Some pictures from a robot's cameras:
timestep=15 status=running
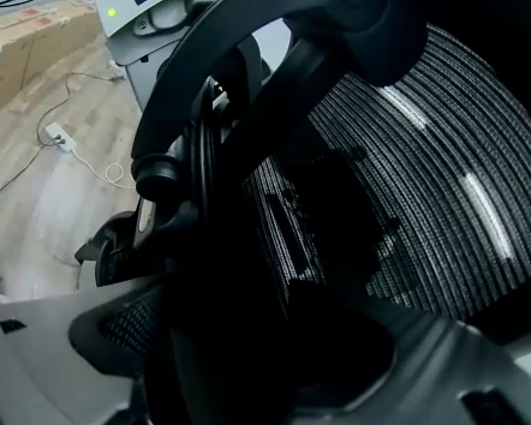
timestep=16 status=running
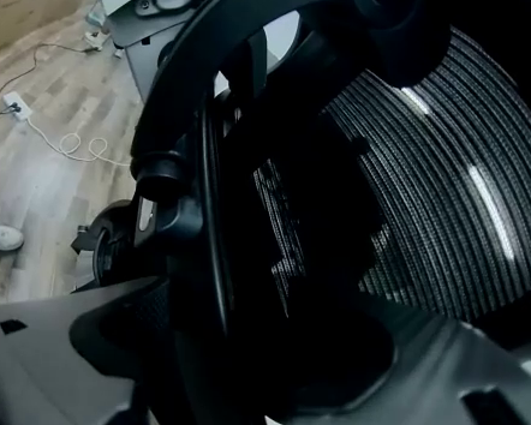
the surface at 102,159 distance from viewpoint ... 845 mm.
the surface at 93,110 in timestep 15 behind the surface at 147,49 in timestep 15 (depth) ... 788 mm.
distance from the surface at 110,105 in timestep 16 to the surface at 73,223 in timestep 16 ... 1042 mm.
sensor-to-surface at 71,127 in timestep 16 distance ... 664 mm.
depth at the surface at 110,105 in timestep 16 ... 973 mm.
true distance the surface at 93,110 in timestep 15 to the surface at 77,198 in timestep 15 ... 812 mm.
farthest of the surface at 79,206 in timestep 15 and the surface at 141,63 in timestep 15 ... The surface at 79,206 in timestep 15.
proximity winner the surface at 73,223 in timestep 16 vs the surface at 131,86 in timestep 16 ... The surface at 73,223 in timestep 16.
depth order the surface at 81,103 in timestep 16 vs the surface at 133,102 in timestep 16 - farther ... The surface at 133,102 in timestep 16.
